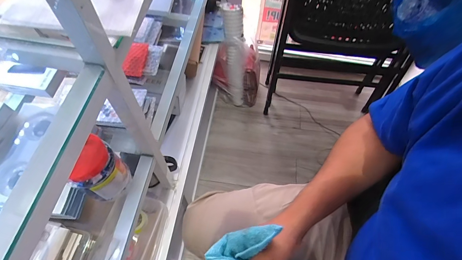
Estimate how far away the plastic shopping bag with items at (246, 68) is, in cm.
114.0
